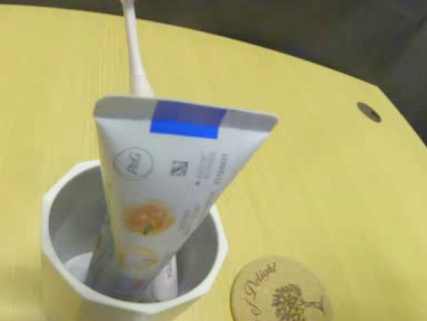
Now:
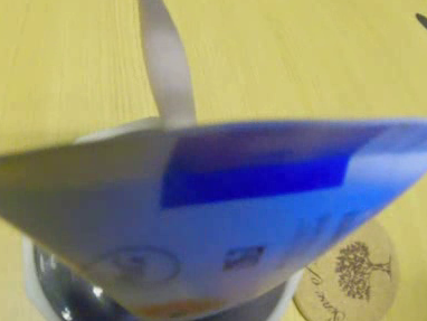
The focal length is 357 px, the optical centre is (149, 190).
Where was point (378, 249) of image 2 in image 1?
[310, 291]
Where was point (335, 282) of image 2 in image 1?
[272, 314]
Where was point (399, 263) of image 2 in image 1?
[331, 302]
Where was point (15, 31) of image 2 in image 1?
[17, 101]
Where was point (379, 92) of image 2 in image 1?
[313, 167]
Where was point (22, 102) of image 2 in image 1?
[20, 157]
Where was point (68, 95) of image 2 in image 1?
[57, 156]
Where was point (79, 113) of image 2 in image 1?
[65, 170]
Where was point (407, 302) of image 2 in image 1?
out of view
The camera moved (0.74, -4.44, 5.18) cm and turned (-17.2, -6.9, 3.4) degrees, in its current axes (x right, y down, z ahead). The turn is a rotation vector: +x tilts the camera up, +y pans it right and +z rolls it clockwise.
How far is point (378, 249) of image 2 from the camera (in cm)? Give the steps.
Match in image 1: (310, 291)
Lens distortion: too large to triangulate
Depth ≈ 22.1 cm
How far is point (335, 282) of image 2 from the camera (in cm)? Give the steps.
Match in image 1: (272, 314)
Lens distortion: too large to triangulate
Depth ≈ 20.5 cm
